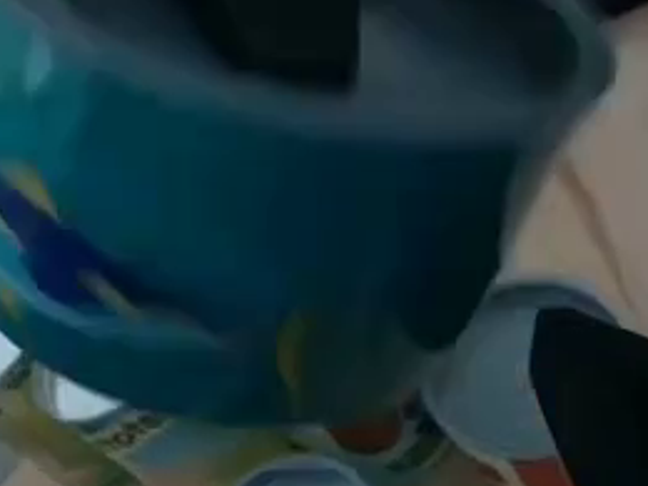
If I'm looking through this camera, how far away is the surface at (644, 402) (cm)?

9.2 cm.

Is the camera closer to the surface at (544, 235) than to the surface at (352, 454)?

No.

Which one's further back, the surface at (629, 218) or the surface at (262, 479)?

The surface at (629, 218).

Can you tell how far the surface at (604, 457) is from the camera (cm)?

10.0 cm.

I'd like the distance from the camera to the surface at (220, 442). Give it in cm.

29.2 cm.

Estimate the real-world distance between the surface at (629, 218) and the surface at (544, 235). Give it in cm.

5.0 cm.

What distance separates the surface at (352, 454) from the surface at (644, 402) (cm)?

21.4 cm.

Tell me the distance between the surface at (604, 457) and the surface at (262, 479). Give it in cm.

18.8 cm.

